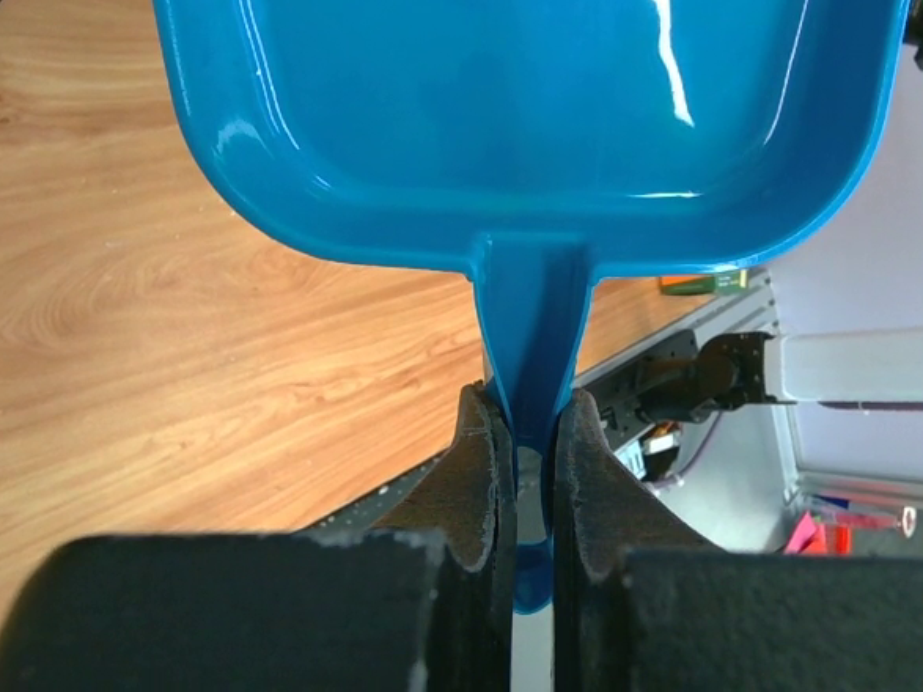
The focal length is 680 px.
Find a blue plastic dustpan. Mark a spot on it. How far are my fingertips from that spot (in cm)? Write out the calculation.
Where the fingertips would meet: at (537, 401), depth ≈ 14.9 cm
Blue plastic dustpan: at (543, 114), depth ≈ 12.8 cm
Forward = object depth - fingertip depth = 12.8 - 14.9 = -2.1 cm
Right of the fingertips ≈ 0.1 cm
Down from the fingertips ≈ -5.6 cm
Total distance = sqrt(forward^2 + right^2 + down^2) = sqrt((-2.1)^2 + 0.1^2 + (-5.6)^2) = 6.0 cm
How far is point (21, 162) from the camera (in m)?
0.338
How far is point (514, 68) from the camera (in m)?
0.125
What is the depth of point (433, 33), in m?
0.123
